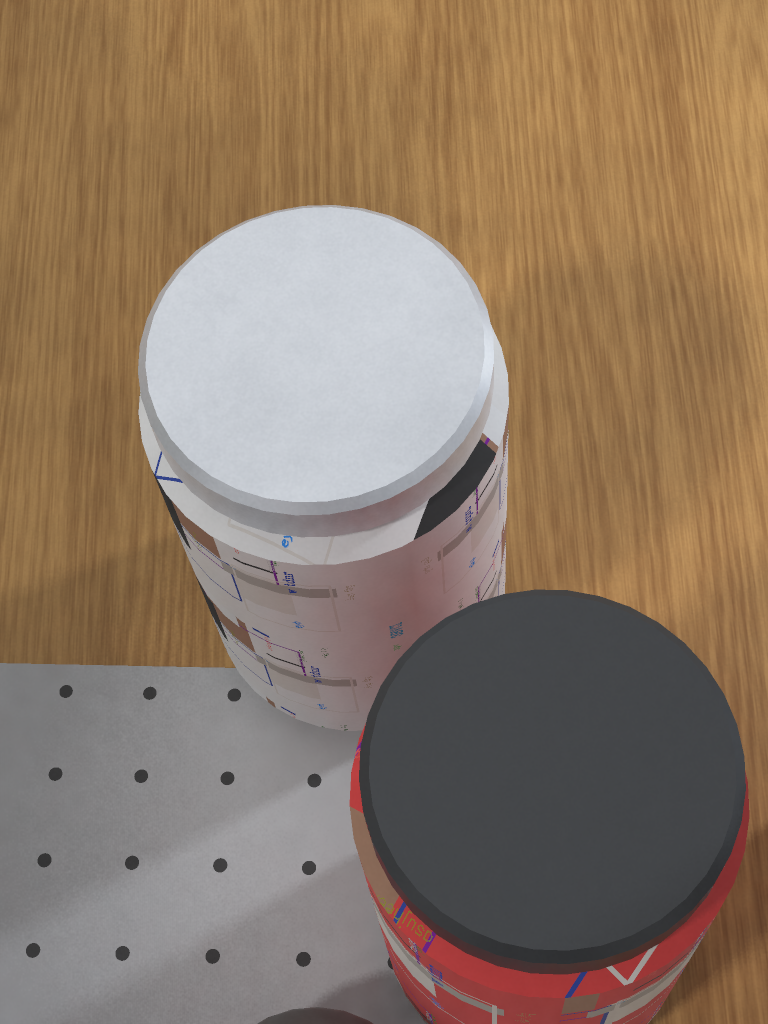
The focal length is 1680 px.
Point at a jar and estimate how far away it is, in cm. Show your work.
Pixel: (328, 446)
Edge pixels: (176, 528), (508, 391)
Apparent size = √((508 − 176)² + (528 − 391)²) = 359 px
Physical size ≈ 8.1 cm
Distance from the camera = focal length × physical size / apparent size = 1680 × 8.1 / 359 = 37.9 cm
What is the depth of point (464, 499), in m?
0.360
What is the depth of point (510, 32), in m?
0.569
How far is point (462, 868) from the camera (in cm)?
30.4
